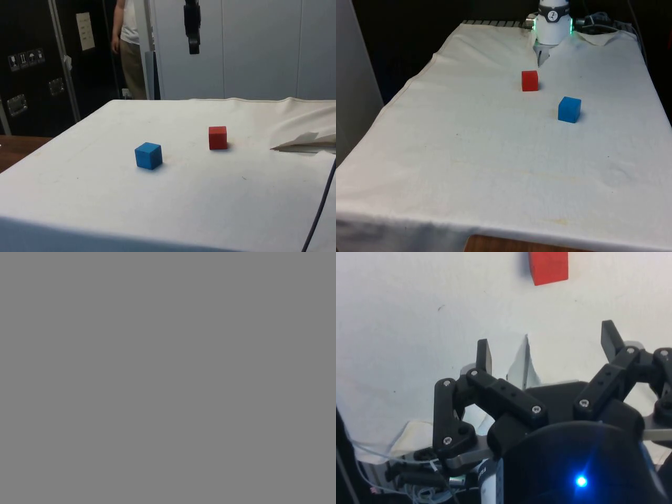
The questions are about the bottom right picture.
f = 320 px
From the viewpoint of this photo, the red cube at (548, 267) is 44.8 centimeters away.
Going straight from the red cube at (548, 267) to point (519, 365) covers 21.6 centimeters.
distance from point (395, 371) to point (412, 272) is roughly 20.2 centimeters
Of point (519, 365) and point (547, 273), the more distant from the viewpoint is point (519, 365).
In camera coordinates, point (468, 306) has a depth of 53.1 centimeters.
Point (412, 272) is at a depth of 48.7 centimeters.
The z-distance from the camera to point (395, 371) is 60.9 centimeters.
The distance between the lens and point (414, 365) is 60.2 centimeters.
